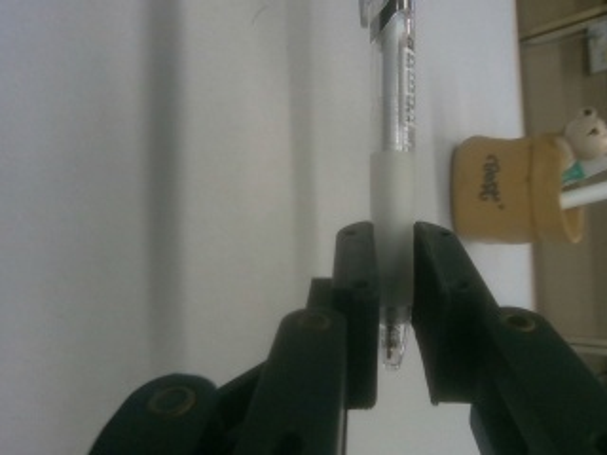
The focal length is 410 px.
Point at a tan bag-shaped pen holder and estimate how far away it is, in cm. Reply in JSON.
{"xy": [505, 171], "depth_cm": 27.7}
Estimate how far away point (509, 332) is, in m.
0.065
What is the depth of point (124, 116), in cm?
12.4
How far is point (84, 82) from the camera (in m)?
0.115
